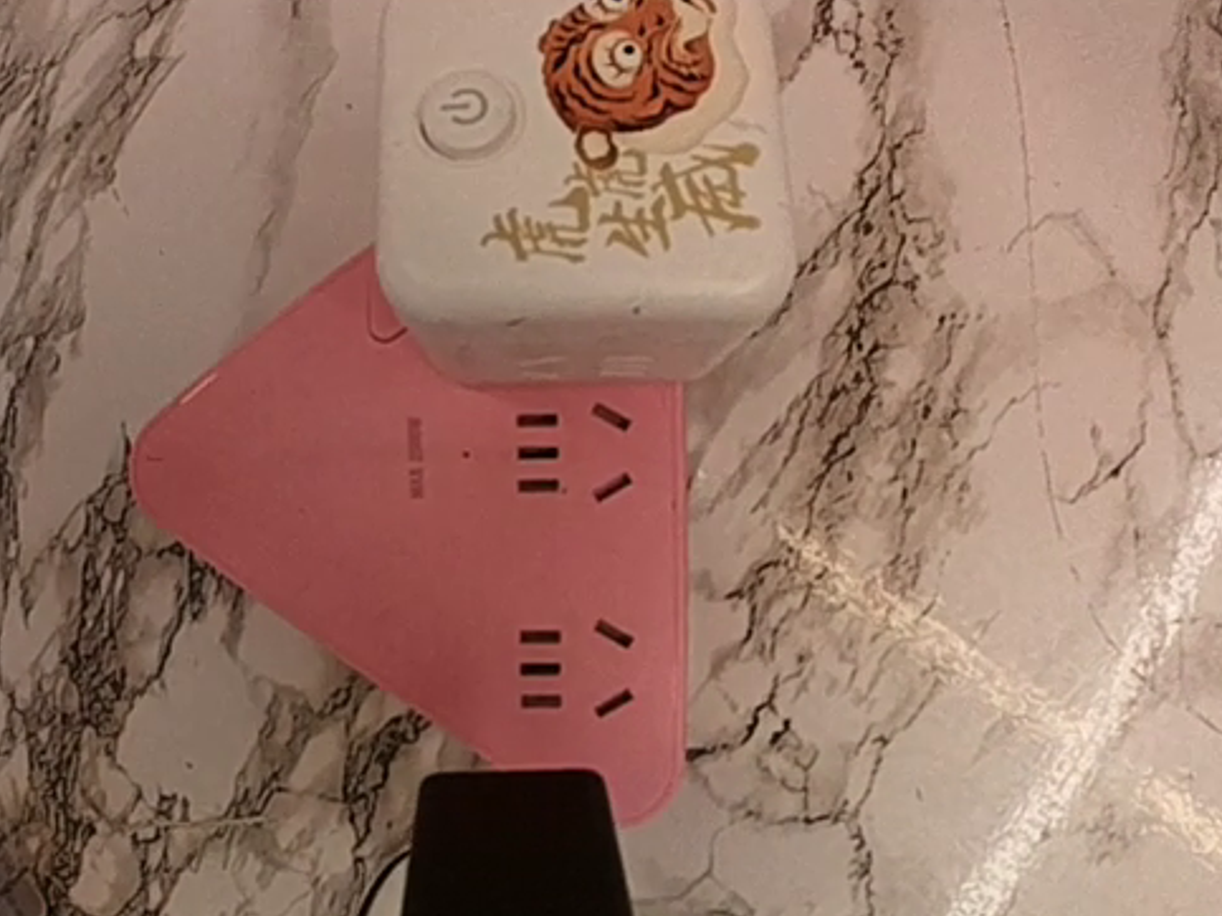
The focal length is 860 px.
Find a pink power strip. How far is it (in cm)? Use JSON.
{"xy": [481, 545], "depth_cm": 16.4}
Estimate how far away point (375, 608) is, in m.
0.17
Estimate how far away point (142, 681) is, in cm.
23.1
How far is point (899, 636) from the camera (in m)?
0.18
